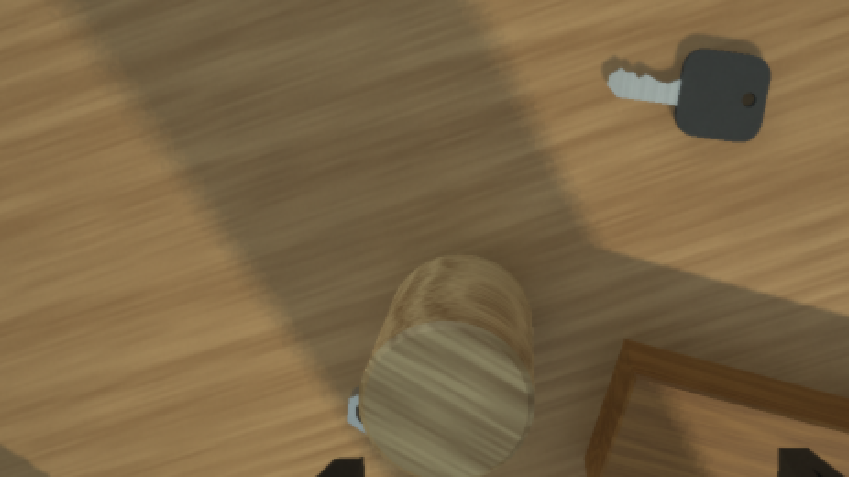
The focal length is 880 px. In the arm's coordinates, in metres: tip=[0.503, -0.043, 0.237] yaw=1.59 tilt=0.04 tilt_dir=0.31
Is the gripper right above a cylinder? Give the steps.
Cylinder: at (452, 371)
Going straight down, the gripper lands at: (544, 207)
Error right in the picture ≈ -0.022 m
Error up in the picture ≈ -0.025 m
Picture right, in the arm's axes = (cos(yaw), sin(yaw)) = (cos(1.59), sin(1.59)) = (-0.019, 1.000)
Picture up, in the arm's axes = (-sin(yaw), cos(yaw)) = (-1.000, -0.019)
Move = error right × picture right + error up × picture up = -0.022 × (-0.019, 1.000) + (-0.025) × (-1.000, -0.019) = (0.025, -0.022) m
Goal = tip + move = (0.503, -0.043) + (0.025, -0.022) = (0.528, -0.065) m
Distance to move = √(0.025² + (-0.022)²) = 0.033 m
Lined up (within 0.02 m)? 0.033 ≥ 0.02, so no
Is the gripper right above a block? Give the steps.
Block: at (727, 444)
Going straight down, the gripper lands at: (544, 207)
Error right in the picture ≈ 0.048 m
Error up in the picture ≈ -0.061 m
Picture right, in the arm's axes = (cos(yaw), sin(yaw)) = (cos(1.59), sin(1.59)) = (-0.019, 1.000)
Picture up, in the arm's axes = (-sin(yaw), cos(yaw)) = (-1.000, -0.019)
Move = error right × picture right + error up × picture up = 0.048 × (-0.019, 1.000) + (-0.061) × (-1.000, -0.019) = (0.060, 0.049) m
Goal = tip + move = (0.503, -0.043) + (0.060, 0.049) = (0.563, 0.006) m
Distance to move = √(0.060² + 0.049²) = 0.077 m
Lined up (within 0.02 m)? 0.077 ≥ 0.02, so no
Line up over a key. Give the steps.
Key: at (706, 94)
Going straight down, the gripper lands at: (544, 207)
Error right in the picture ≈ 0.045 m
Error up in the picture ≈ 0.031 m
Picture right, in the arm's axes = (cos(yaw), sin(yaw)) = (cos(1.59), sin(1.59)) = (-0.019, 1.000)
Picture up, in the arm's axes = (-sin(yaw), cos(yaw)) = (-1.000, -0.019)
Move = error right × picture right + error up × picture up = 0.045 × (-0.019, 1.000) + 0.031 × (-1.000, -0.019) = (-0.032, 0.044) m
Goal = tip + move = (0.503, -0.043) + (-0.032, 0.044) = (0.471, 0.001) m
Distance to move = √((-0.032)² + 0.044²) = 0.054 m
Lined up to begin with (within 0.02 m)? 0.054 ≥ 0.02, so no
